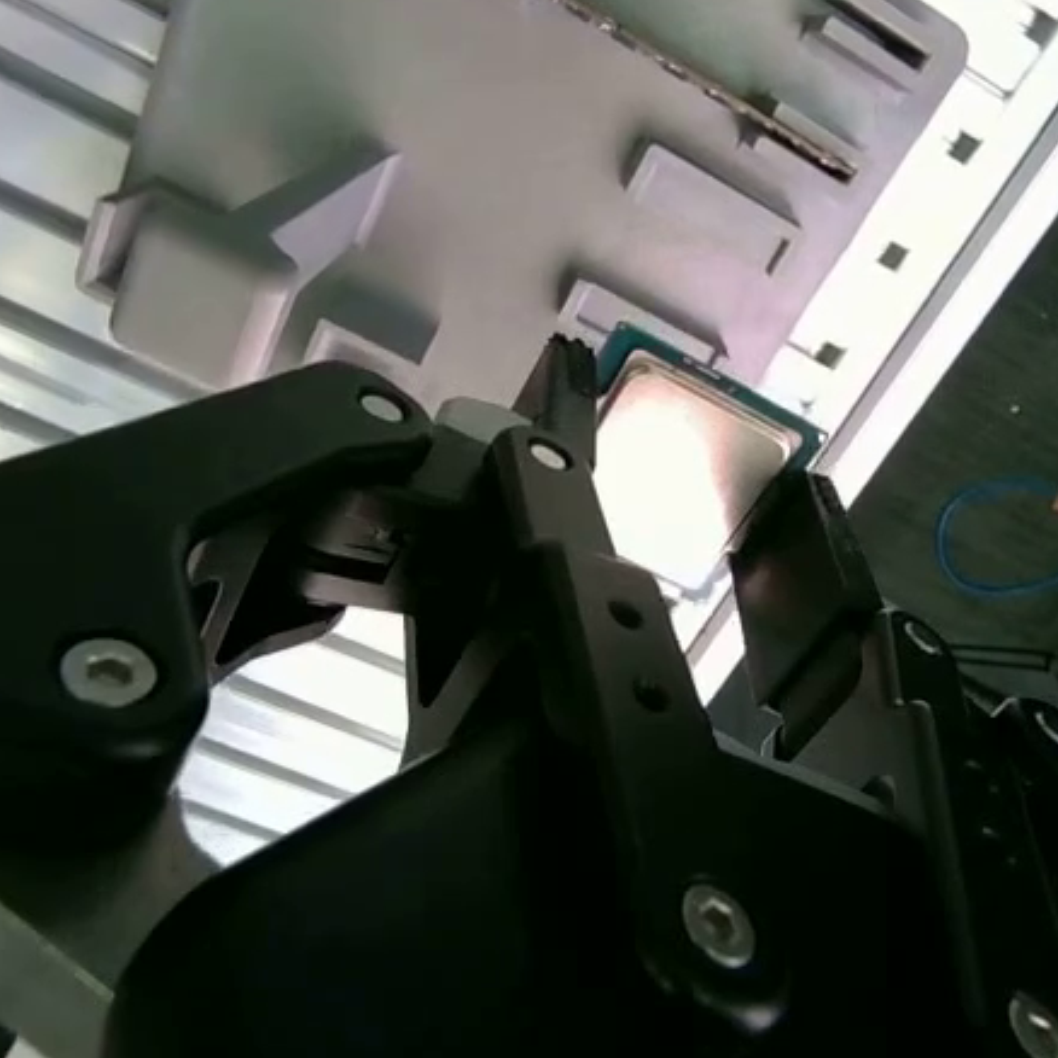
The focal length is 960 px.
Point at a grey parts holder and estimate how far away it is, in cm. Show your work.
Position in the image: (650, 136)
Endpoints: (129, 175), (890, 175)
Apparent span = 890 - 129 = 761 px
Actual span ≈ 24.5 cm
Distance = focal length × actual span / apparent span = 960 × 24.5 / 761 = 30.9 cm
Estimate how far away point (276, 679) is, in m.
0.408
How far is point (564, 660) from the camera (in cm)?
8.1
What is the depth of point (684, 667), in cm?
8.5
